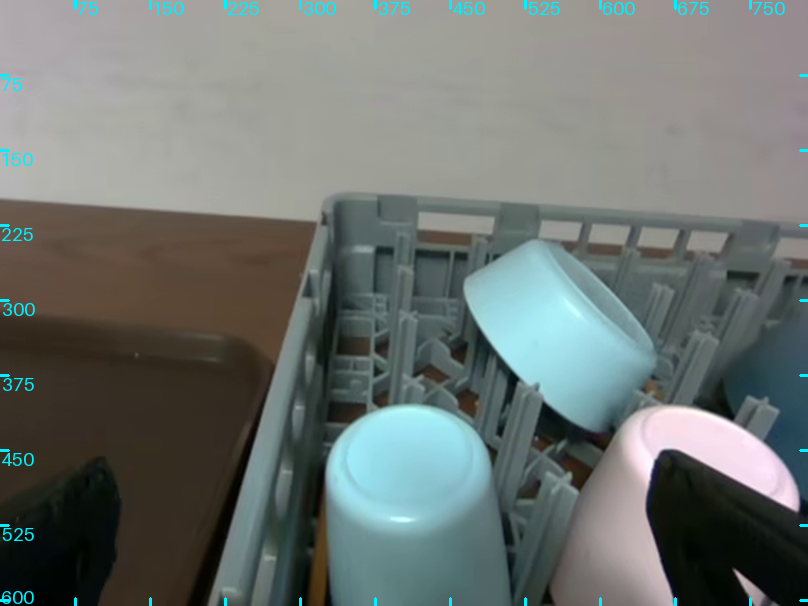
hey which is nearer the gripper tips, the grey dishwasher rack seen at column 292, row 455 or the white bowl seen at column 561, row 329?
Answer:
the grey dishwasher rack
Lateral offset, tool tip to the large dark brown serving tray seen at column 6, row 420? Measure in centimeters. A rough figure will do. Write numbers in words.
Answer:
left: twenty-two centimetres
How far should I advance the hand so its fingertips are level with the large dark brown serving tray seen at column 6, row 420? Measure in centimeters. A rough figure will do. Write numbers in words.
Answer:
nineteen centimetres
